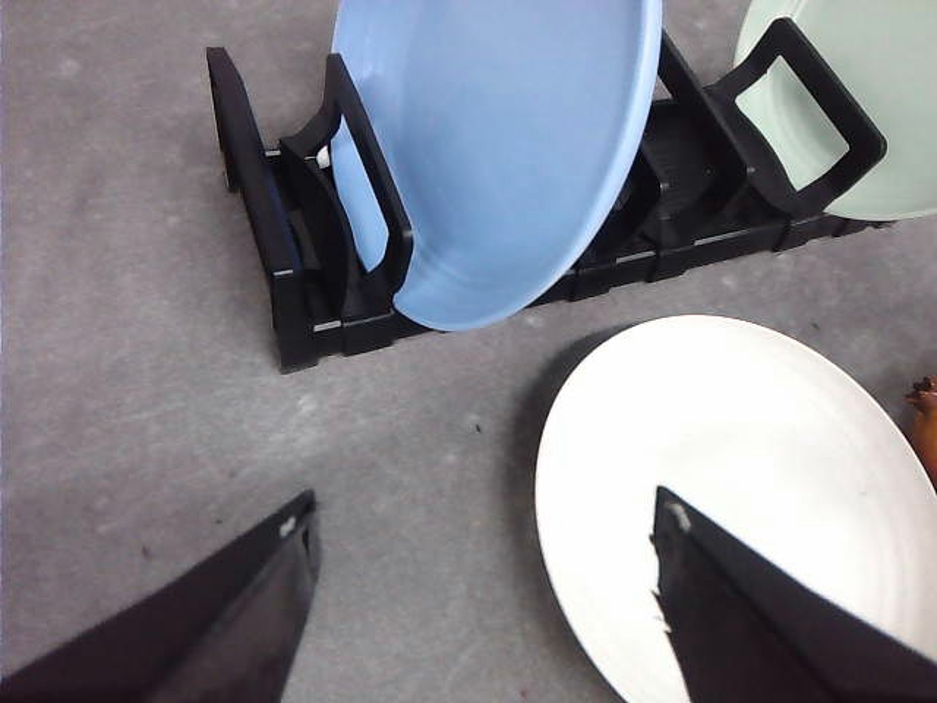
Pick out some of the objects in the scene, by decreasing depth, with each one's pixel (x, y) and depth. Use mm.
- black dish rack: [703, 186]; 371 mm
- white plate: [770, 440]; 349 mm
- blue plate: [508, 132]; 273 mm

